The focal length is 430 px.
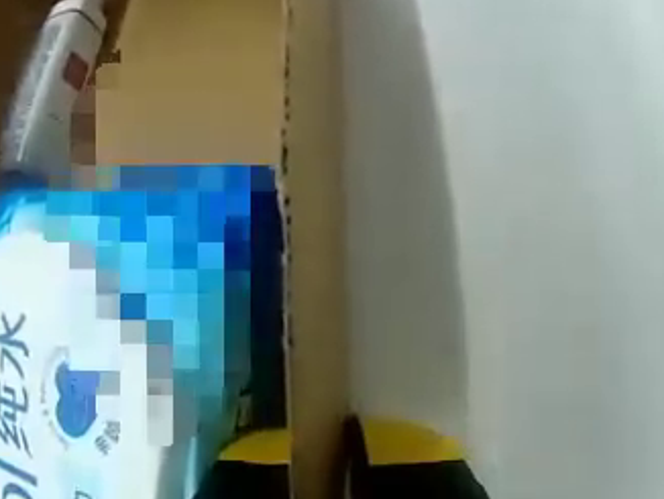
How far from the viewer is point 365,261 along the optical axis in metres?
0.14

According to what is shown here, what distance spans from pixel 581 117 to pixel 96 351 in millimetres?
165

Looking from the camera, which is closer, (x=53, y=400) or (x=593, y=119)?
(x=53, y=400)

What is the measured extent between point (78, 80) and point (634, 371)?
252mm

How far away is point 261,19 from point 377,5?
0.05 metres

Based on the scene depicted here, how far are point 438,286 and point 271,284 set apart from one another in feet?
0.18

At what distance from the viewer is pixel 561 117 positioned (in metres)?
0.13

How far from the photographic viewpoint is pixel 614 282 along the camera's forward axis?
0.12 m

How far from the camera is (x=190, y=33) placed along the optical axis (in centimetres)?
17.1

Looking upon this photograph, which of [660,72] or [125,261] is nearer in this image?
[125,261]

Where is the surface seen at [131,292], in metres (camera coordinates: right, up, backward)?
(-0.043, -0.010, -0.085)

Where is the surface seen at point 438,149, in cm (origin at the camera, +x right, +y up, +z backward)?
(3.6, 3.4, -14.0)

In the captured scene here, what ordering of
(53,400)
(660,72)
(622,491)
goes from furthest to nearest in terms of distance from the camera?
1. (660,72)
2. (622,491)
3. (53,400)

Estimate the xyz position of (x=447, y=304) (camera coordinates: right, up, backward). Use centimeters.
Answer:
(3.5, -1.7, -12.9)

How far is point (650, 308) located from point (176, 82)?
0.666ft

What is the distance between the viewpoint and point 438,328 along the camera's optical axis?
0.13 m

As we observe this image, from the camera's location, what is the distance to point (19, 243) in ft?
0.29

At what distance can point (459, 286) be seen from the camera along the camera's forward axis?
0.425 feet

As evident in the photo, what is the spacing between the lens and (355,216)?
0.14 metres

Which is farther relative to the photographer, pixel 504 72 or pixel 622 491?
pixel 504 72

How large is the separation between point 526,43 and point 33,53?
0.709 ft

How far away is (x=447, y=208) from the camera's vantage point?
0.14 meters

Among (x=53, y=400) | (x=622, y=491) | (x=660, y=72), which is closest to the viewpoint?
(x=53, y=400)
